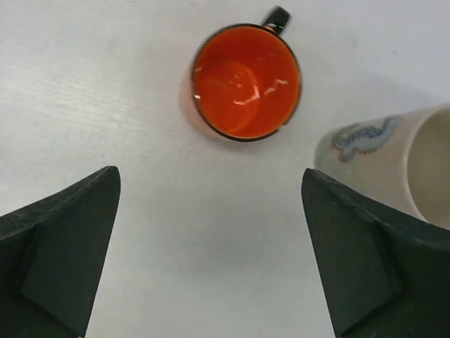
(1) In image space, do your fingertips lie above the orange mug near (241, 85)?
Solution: No.
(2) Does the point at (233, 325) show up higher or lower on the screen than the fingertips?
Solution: The point at (233, 325) is lower in the picture.
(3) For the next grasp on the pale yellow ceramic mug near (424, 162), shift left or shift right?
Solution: Right!
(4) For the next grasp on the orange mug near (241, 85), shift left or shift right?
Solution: Right!
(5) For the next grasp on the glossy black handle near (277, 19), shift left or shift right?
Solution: Right!
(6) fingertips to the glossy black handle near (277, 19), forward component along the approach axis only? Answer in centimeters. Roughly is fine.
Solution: Roughly 17 cm.
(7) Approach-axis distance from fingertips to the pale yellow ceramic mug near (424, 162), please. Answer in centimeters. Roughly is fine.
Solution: Close to 9 cm.
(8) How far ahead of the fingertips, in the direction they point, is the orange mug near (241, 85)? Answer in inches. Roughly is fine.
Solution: Roughly 7 in ahead of the tips.
